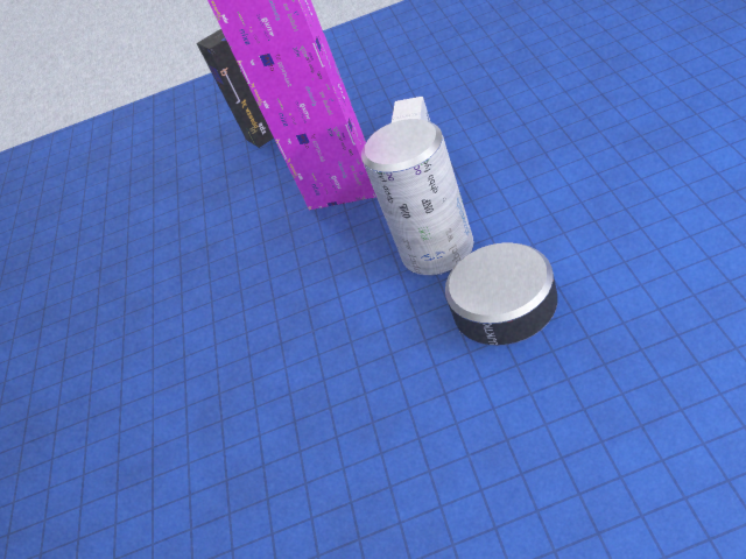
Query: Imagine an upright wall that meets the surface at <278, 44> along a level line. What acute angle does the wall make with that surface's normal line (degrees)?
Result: roughly 90°
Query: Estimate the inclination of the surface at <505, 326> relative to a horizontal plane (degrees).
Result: roughly 88°
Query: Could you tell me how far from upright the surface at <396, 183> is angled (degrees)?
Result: roughly 0°
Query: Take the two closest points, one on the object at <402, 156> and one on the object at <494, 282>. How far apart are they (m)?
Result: roughly 0.022m
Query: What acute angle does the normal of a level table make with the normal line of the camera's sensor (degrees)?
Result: roughly 49°
